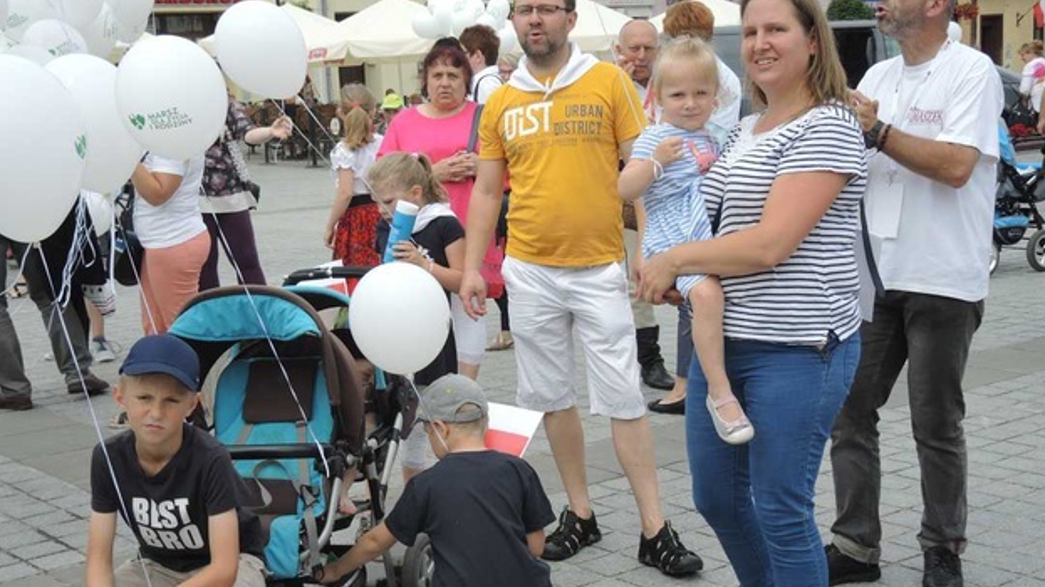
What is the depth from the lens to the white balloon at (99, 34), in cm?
672.5
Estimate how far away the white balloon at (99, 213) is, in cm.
700.4
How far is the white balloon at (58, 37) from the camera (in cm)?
576.2
